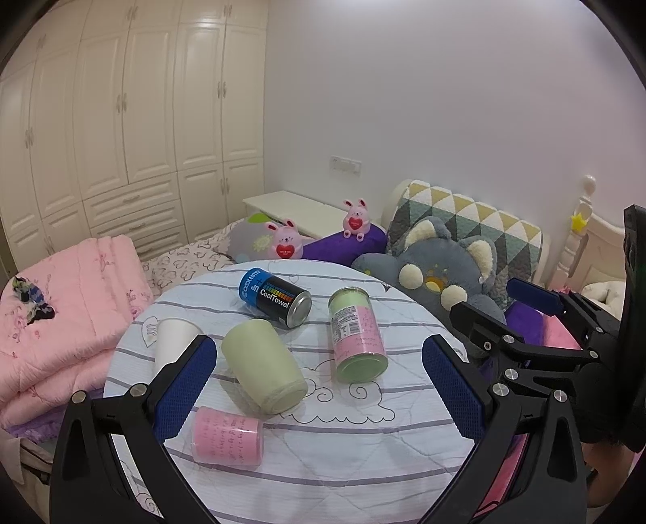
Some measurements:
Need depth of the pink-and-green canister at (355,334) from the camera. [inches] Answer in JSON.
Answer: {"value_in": 11.7}
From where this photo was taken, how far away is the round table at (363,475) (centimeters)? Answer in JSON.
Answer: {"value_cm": 18.9}
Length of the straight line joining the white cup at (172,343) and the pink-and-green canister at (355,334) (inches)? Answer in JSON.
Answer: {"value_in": 9.2}
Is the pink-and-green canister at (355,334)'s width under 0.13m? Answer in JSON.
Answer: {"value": true}
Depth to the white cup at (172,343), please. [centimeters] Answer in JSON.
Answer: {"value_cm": 26.7}
